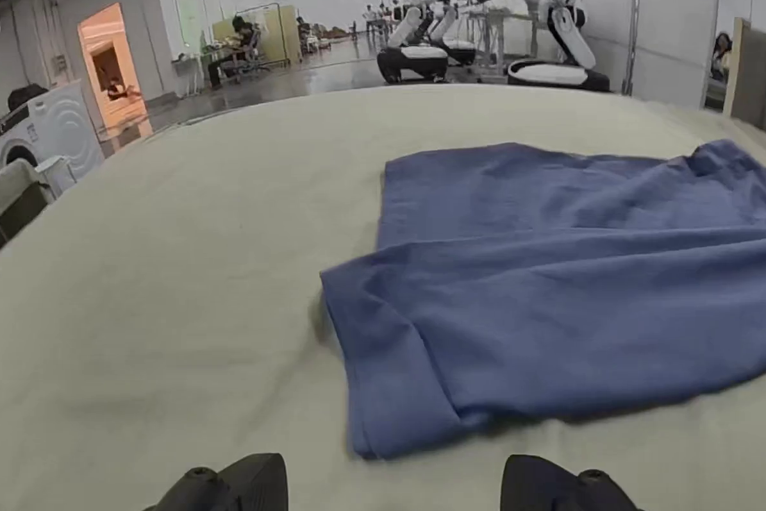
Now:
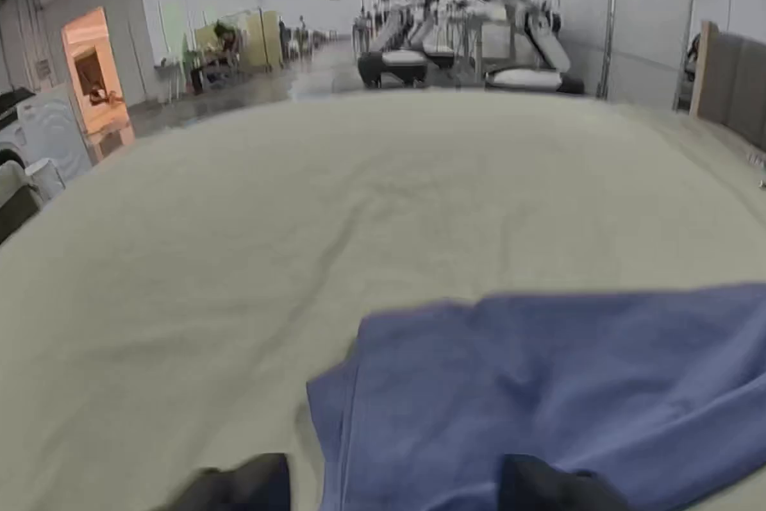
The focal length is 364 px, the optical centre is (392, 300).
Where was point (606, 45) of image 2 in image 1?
[631, 42]
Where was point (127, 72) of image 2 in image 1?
[144, 67]
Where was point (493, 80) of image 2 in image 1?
[516, 75]
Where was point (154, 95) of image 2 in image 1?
[172, 89]
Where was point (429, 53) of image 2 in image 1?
[450, 48]
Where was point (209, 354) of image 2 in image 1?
[187, 431]
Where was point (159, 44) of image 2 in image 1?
[176, 39]
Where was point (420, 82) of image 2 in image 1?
[440, 77]
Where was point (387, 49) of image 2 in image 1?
[406, 43]
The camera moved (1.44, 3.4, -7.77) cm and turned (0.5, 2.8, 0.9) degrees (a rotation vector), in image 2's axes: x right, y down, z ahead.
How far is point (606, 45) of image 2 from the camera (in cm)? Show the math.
Same point in image 1: (631, 42)
Lens distortion: too large to triangulate
Depth by eye ≈ 244.3 cm
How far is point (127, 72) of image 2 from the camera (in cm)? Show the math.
Same point in image 1: (144, 67)
Lens distortion: too large to triangulate
Depth by eye ≈ 461.2 cm
